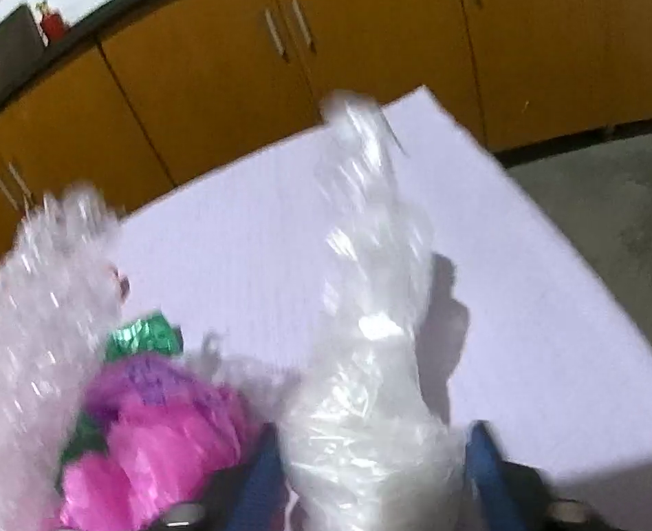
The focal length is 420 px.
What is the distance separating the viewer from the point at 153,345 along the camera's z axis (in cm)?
20.6

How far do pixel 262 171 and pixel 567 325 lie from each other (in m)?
0.25

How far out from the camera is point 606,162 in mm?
982

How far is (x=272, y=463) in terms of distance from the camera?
4.07 inches

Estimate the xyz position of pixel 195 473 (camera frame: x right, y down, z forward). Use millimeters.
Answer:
(-37, 54, 100)

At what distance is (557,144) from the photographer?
1.07 meters

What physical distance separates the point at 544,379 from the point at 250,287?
154 millimetres

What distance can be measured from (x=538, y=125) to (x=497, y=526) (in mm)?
1141

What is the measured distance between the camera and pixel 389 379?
0.11 m

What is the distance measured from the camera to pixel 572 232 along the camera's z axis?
0.85m

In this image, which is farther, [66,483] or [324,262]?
[324,262]

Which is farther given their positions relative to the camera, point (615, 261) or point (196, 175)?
point (196, 175)

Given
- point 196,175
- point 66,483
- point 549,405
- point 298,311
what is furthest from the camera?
point 196,175

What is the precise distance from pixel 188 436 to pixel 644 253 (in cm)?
97.0

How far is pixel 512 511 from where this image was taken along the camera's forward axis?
0.226 feet

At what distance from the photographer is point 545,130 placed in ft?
3.28

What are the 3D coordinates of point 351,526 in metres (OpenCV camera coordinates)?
(0.005, 0.062, 0.088)
